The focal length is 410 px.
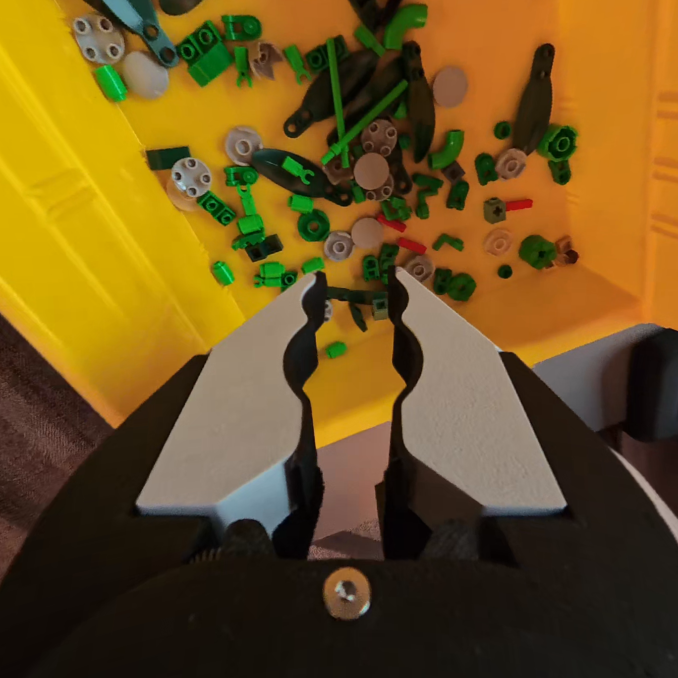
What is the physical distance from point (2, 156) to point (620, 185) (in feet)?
0.72

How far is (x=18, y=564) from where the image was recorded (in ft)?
0.20

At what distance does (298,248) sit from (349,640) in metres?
0.17

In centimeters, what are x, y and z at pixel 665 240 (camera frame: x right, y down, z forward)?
(13.7, -4.2, 16.1)

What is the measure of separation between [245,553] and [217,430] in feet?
0.08

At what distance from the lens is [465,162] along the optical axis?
187 mm

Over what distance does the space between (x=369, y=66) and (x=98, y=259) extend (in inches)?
4.92

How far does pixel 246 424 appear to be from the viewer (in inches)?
3.15

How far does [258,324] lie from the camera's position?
106 millimetres

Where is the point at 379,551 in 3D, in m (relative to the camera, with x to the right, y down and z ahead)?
(0.051, 0.256, 0.516)

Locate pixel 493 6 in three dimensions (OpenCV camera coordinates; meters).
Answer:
(0.063, -0.136, 0.153)

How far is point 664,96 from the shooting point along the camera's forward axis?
13.3cm

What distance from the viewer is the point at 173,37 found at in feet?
0.49

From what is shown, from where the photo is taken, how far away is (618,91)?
0.486 feet

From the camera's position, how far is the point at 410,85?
0.16 m

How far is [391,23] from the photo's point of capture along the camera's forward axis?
0.15m

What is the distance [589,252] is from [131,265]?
0.22 meters
